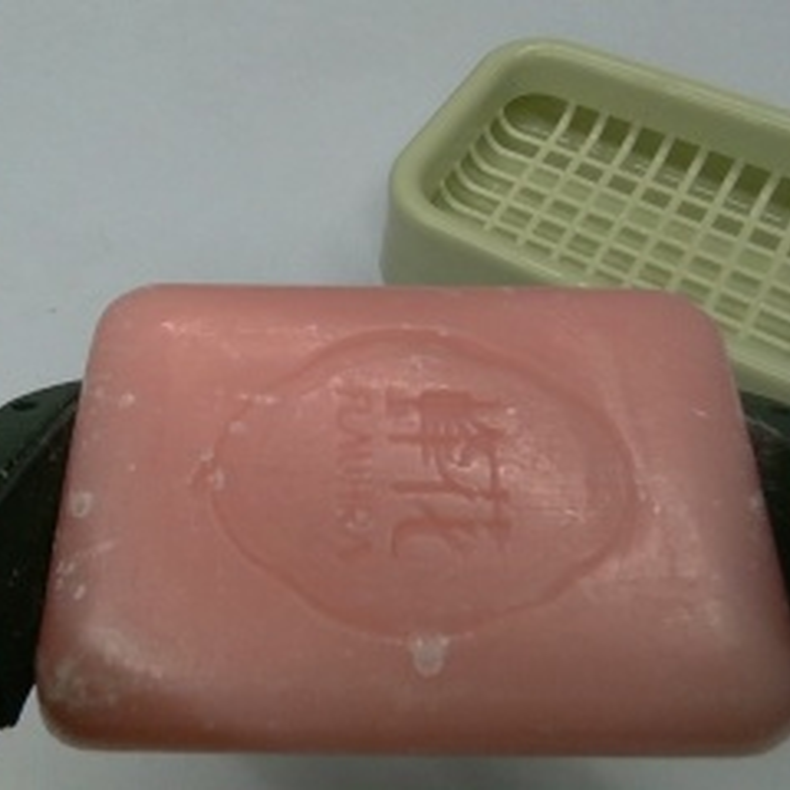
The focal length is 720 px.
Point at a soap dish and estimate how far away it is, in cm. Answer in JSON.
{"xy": [597, 172], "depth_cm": 20.4}
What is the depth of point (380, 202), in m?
0.223
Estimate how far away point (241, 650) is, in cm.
6.6
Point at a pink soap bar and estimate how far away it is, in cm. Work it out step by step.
Pixel: (416, 544)
Edge pixels: (65, 517), (766, 524)
Size in the image = sqrt((766 - 65)^2 + (524 - 517)^2) = 701 px
Actual size: about 7.1 cm
Depth = focal length * actual size / size in the image = 720 * 7.1 / 701 = 7.3 cm
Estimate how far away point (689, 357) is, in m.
0.080
